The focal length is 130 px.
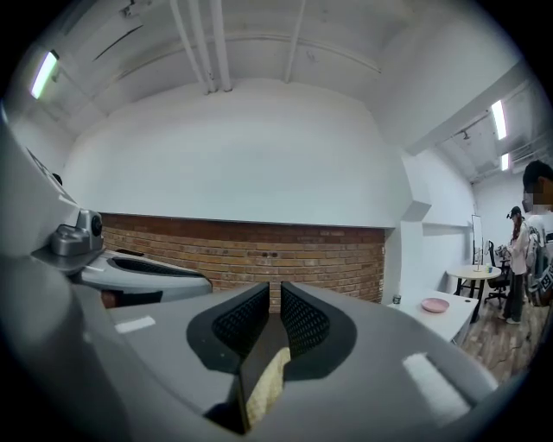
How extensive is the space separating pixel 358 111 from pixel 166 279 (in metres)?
1.967

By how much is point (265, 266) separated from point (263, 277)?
0.284ft

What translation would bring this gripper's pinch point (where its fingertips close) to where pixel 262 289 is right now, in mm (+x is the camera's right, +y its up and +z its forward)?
(-4, -6, -5)

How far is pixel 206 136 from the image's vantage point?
896mm

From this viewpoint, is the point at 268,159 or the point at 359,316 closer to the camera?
the point at 359,316

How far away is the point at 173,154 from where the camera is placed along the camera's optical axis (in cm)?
85.1

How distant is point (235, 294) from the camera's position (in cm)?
8.6

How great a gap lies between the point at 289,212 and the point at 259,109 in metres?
0.993

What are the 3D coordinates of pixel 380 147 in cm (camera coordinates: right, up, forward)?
(111.8, 75.9, 105.5)

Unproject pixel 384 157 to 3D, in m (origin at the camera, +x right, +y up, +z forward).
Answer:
(1.119, 0.630, 1.037)

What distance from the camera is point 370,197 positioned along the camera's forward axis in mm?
947

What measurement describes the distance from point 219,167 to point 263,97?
894 millimetres

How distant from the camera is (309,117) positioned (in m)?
1.012

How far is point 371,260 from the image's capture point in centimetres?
101.4

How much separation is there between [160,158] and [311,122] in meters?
1.363

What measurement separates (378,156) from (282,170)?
1011 mm

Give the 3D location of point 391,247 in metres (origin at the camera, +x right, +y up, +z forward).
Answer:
(1.086, -0.265, 0.961)

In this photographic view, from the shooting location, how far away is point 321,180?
0.921m

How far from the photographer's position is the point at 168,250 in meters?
0.878

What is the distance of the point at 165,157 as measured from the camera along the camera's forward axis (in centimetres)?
84.3

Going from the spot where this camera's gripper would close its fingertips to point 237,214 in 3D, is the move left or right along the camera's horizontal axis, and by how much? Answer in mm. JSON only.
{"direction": "left", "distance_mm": 238}

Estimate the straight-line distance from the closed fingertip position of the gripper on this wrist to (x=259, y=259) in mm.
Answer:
873

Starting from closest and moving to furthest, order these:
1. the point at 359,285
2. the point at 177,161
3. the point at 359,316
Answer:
1. the point at 359,316
2. the point at 177,161
3. the point at 359,285

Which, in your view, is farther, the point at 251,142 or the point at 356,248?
the point at 356,248

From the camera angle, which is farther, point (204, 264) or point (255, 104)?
point (255, 104)

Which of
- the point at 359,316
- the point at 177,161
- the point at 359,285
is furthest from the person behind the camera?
the point at 359,285

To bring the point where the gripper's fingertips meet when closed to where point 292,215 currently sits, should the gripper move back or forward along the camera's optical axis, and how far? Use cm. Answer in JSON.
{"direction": "forward", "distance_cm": 75.8}
